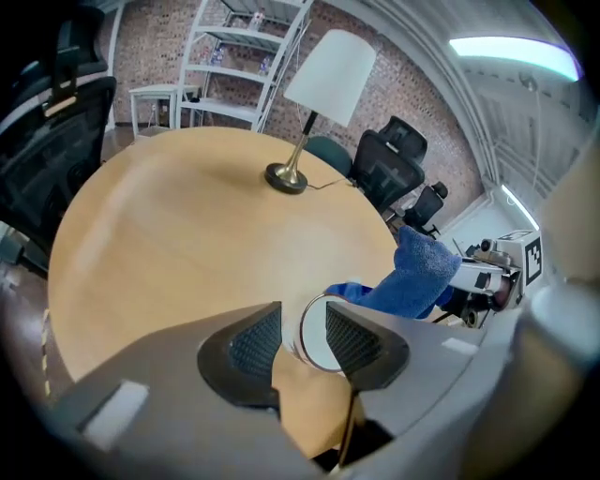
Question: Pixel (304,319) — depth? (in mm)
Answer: 201 mm.

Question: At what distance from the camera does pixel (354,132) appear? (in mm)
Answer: 1786 mm.

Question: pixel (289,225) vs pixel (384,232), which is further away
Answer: Pixel (384,232).

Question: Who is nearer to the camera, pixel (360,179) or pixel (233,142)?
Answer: Pixel (233,142).

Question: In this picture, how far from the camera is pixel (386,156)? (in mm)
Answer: 766 mm.

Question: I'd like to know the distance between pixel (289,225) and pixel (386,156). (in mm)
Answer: 883 mm.

